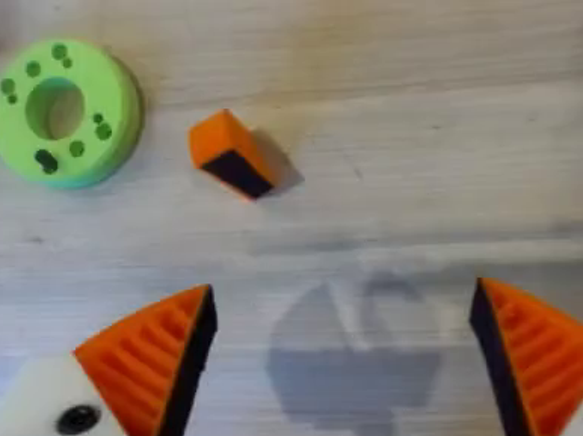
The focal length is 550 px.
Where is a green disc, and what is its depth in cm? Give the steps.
Pixel: (62, 68)
Edges: (32, 181), (97, 50)
Span in pixels = sqrt((97 - 32)^2 + (181 - 50)^2) = 146 px
Physical span: about 8.6 cm
Depth = focal length * physical span / span in pixels = 550 * 8.6 / 146 = 32.4 cm
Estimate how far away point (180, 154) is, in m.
0.34
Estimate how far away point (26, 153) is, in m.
0.33
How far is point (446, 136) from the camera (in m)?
0.32
